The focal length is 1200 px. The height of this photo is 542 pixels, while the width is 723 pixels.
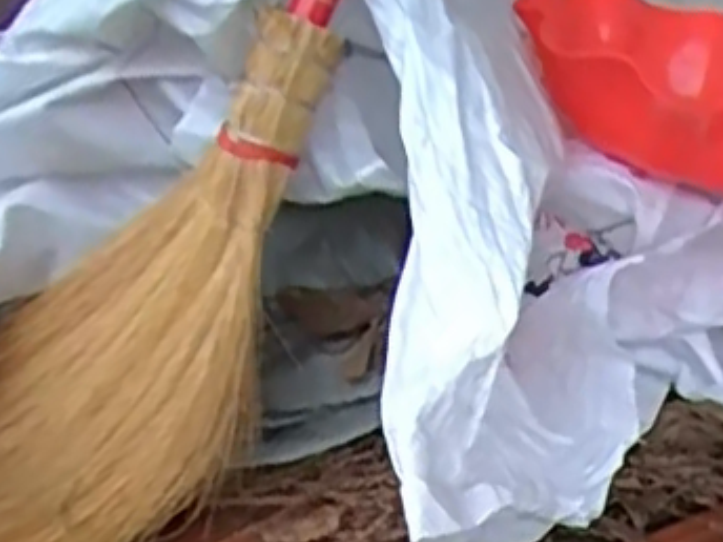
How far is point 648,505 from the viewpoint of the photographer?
60.7cm

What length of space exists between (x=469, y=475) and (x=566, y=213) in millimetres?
243

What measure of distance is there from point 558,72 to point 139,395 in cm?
30.4

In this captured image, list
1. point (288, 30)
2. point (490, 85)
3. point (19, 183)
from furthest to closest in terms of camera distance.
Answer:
point (19, 183) > point (288, 30) > point (490, 85)

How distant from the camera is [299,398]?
2.340ft

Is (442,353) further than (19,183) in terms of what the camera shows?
No

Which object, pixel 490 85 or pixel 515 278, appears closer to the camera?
pixel 515 278

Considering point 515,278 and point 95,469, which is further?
point 95,469

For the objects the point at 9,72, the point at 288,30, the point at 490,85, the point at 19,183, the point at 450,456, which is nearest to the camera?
the point at 450,456

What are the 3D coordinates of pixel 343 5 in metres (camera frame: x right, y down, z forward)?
(-0.010, -0.147, 0.668)

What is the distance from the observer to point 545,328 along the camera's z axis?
2.102 ft

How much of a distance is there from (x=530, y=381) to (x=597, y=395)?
0.158 feet

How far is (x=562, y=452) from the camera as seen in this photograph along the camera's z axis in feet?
1.94

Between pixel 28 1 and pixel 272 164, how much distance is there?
192mm

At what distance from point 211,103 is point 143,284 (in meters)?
0.12

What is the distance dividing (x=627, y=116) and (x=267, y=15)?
21.1cm

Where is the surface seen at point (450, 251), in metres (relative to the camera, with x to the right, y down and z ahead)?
(0.041, -0.009, 0.552)

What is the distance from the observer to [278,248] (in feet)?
2.56

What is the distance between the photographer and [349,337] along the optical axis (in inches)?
29.67

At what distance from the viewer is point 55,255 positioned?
0.84m

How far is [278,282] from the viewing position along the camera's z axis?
31.54 inches

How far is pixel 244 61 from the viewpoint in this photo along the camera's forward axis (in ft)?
2.23

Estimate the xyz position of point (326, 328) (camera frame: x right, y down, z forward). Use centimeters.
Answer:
(-2.2, 3.6, 75.5)
